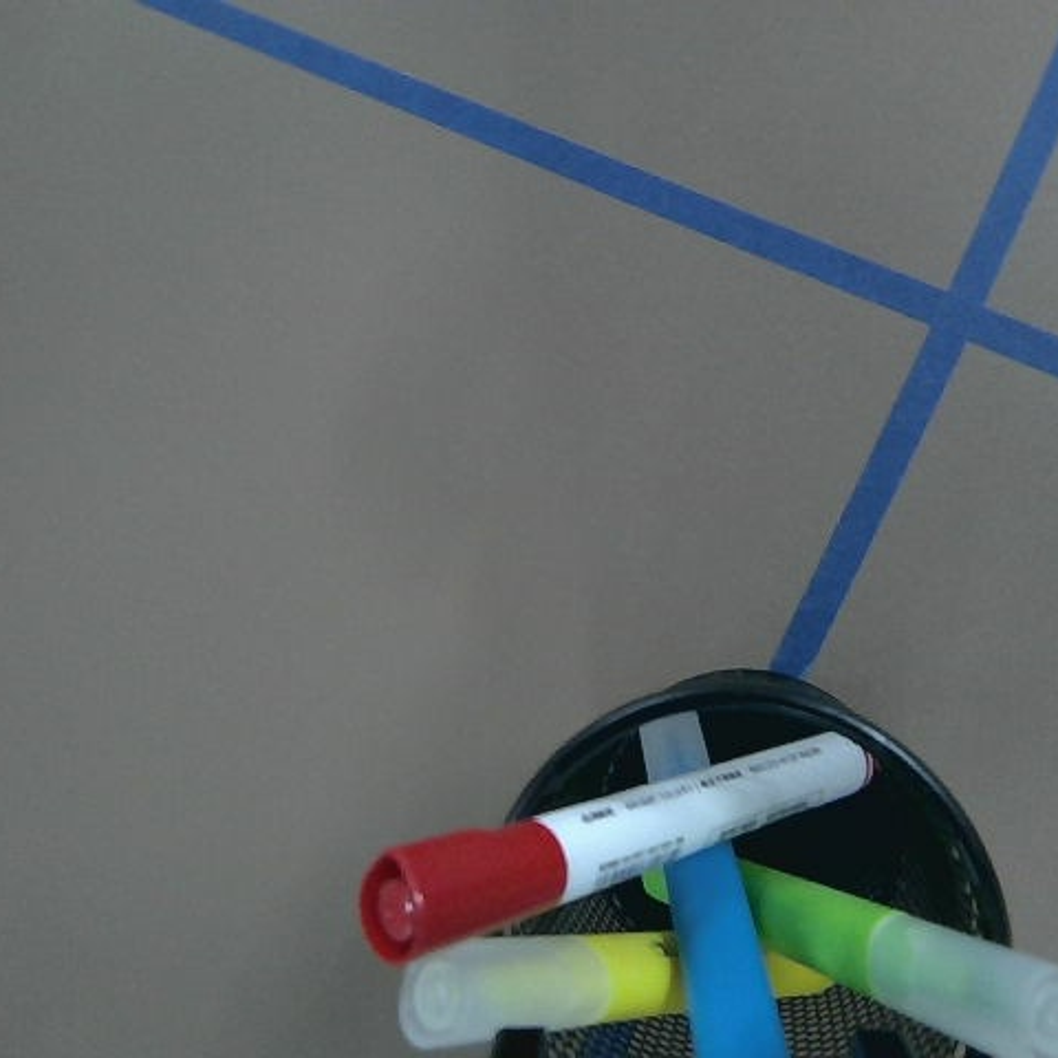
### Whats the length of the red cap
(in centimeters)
2.9

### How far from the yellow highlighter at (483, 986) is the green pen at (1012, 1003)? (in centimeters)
7.2

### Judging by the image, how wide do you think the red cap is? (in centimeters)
1.3

